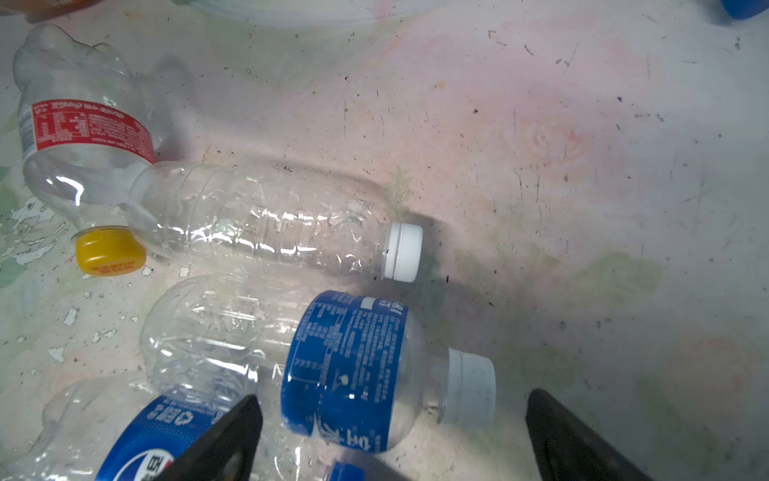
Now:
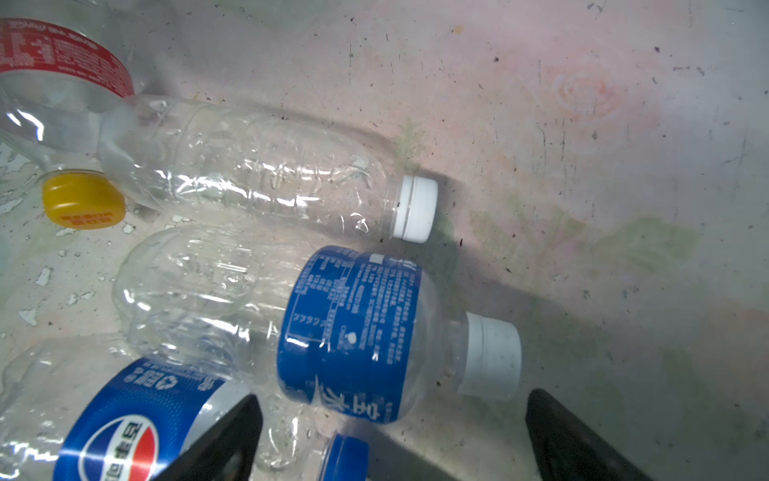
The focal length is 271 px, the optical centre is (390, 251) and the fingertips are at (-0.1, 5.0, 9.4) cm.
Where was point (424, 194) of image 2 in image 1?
[410, 239]
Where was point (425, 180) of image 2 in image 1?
[412, 227]
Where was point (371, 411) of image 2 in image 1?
[362, 444]
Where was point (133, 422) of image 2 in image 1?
[155, 456]
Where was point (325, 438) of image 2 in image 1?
[325, 466]
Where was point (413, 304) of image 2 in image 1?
[397, 347]
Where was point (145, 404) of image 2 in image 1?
[166, 439]
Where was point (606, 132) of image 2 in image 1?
[576, 175]
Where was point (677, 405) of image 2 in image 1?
[651, 429]
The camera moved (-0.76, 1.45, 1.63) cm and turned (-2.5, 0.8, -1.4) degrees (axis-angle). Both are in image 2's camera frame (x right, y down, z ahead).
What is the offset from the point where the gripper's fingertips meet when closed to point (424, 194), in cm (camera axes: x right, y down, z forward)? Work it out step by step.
In image 1: (410, 239)
Lens distortion: small, but non-square pixels can throw off triangulation
Estimated depth ≈ 13.3 cm
Right of the camera ≈ 1.7 cm
Down from the camera ≈ -2.6 cm
Offset = (right, down, depth) - fingertips = (1.7, -2.6, 13.3) - (-0.1, 5.0, 9.4) = (1.8, -7.6, 3.9) cm
Between the fingers? no
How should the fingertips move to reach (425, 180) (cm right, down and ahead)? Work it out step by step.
In image 1: (412, 227)
Lens distortion: small, but non-square pixels can throw off triangulation
Estimated depth ≈ 13.9 cm
Right of the camera ≈ 1.8 cm
Down from the camera ≈ -3.4 cm
Offset = (right, down, depth) - fingertips = (1.8, -3.4, 13.9) - (-0.1, 5.0, 9.4) = (1.9, -8.4, 4.5) cm
Between the fingers? no
